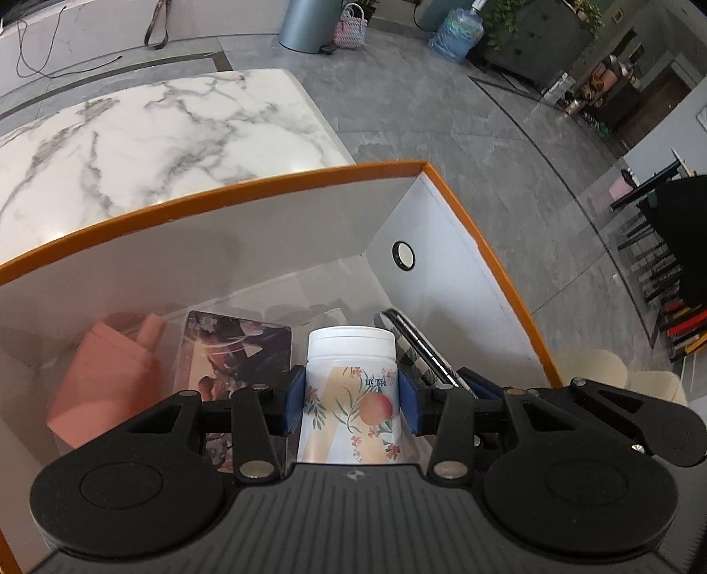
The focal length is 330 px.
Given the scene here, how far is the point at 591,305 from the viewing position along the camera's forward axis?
3.642 ft

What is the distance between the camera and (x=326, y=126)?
1.138ft

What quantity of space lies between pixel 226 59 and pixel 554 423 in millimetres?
1420

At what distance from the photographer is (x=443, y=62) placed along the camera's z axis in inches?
66.37

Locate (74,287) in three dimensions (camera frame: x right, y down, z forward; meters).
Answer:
(-0.135, -0.003, 0.116)

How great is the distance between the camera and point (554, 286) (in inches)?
41.06

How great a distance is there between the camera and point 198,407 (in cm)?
8.3

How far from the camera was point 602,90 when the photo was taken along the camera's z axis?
2.735 metres

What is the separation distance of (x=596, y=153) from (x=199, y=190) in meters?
3.457

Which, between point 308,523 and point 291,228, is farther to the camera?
point 291,228

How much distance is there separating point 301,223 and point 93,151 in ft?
0.836

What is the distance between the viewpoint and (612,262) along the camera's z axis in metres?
1.381

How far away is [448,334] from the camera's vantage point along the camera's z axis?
225 mm

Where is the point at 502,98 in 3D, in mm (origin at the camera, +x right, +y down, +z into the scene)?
(992, -1320, 1769)

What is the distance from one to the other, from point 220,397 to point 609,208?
2.522 m

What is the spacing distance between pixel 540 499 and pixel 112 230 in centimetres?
16.0

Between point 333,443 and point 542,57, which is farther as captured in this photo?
point 542,57

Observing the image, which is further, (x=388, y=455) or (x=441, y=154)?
(x=441, y=154)

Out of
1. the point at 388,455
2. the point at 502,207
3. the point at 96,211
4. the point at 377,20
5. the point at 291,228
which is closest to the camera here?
the point at 388,455

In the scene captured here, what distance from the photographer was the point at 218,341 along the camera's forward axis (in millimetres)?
145

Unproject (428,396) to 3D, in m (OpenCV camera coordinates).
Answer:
(0.025, 0.035, 0.106)

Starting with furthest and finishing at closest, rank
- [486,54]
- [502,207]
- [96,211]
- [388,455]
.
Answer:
[486,54] → [502,207] → [96,211] → [388,455]

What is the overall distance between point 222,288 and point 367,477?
0.182 metres
